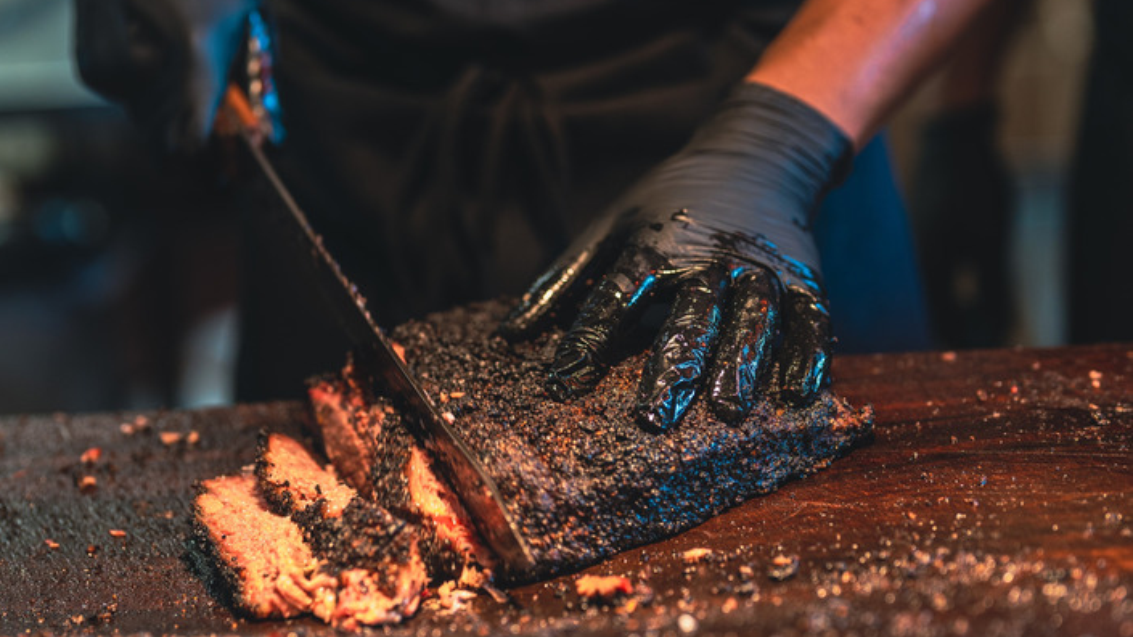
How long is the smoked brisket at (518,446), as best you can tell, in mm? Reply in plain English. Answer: 347 millimetres, roughly.
